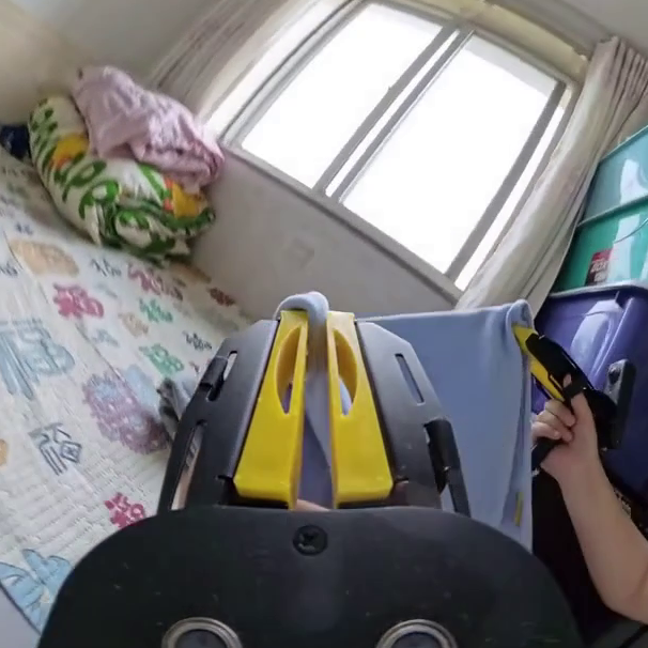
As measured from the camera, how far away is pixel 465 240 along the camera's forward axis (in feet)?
4.333

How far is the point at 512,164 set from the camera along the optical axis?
4.027ft

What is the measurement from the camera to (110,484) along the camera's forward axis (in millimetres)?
296

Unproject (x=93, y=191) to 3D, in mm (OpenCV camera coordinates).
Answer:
(-720, -400, 714)

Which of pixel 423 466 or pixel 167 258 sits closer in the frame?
pixel 423 466

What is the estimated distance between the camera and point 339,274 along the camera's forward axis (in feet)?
3.962

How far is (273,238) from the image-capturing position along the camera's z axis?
124.6cm

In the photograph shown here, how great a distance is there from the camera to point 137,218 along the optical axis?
2.990 ft

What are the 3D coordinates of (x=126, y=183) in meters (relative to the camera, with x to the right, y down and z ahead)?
(-0.648, -0.451, 0.790)

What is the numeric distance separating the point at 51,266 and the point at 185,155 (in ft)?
2.306

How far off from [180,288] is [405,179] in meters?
1.161

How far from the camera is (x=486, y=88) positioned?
122.5 centimetres

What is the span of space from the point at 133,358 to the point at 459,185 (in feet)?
4.967

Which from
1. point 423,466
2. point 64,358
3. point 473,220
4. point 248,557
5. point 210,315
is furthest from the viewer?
point 473,220

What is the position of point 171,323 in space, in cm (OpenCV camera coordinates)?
(-43.1, 0.3, 78.9)

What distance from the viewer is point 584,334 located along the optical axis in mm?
593

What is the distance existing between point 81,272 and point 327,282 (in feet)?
2.884

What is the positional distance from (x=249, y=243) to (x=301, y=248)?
0.778 feet

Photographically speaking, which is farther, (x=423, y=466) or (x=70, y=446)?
(x=70, y=446)

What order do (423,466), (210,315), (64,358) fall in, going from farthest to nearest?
(210,315)
(64,358)
(423,466)

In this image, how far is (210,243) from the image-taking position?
130.1 centimetres

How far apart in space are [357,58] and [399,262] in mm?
1352
